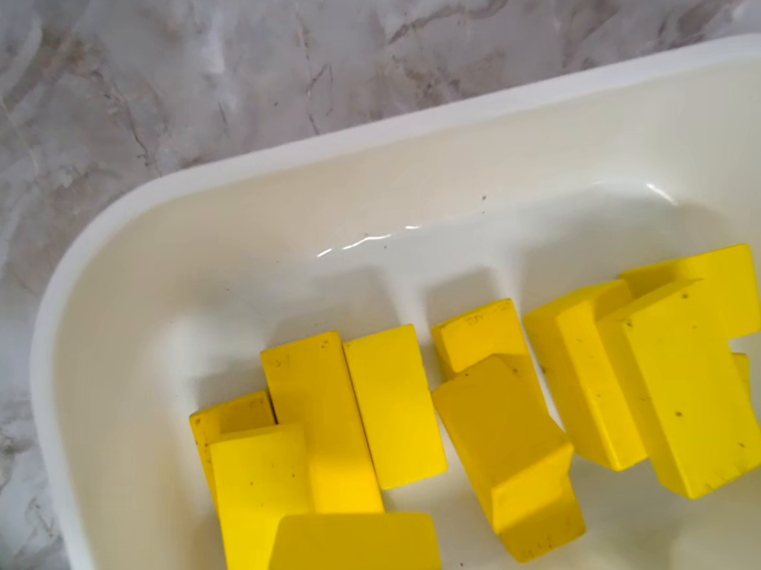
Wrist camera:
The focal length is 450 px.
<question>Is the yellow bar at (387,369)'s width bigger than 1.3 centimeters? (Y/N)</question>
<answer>Y.</answer>
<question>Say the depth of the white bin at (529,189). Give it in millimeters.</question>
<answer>159 millimeters.</answer>
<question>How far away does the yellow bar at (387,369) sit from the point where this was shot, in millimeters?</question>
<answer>151 millimeters.</answer>
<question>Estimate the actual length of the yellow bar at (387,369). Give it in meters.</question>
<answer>0.049 meters.</answer>
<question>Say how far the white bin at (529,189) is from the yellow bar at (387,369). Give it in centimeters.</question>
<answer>7.9 centimeters.</answer>
